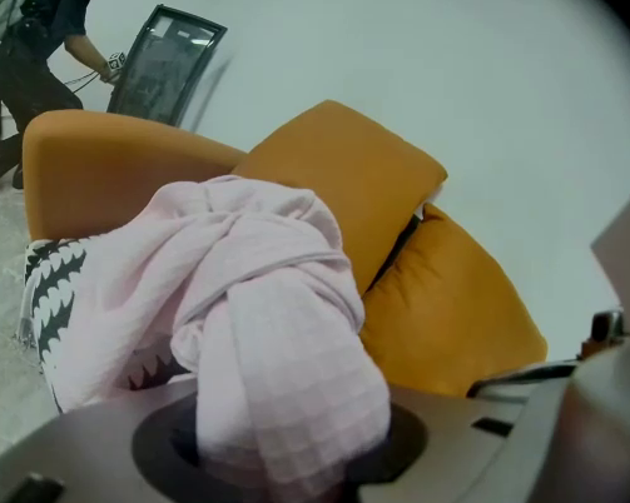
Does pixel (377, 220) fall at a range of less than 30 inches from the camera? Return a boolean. true
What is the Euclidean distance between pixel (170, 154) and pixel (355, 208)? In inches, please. Somewhere around 12.2 inches.
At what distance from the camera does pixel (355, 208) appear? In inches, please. Estimated at 12.4 inches.
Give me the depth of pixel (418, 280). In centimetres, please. I'd estimate 30.9 centimetres.
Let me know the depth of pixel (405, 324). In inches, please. Somewhere near 10.9 inches.
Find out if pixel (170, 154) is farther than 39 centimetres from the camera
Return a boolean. false
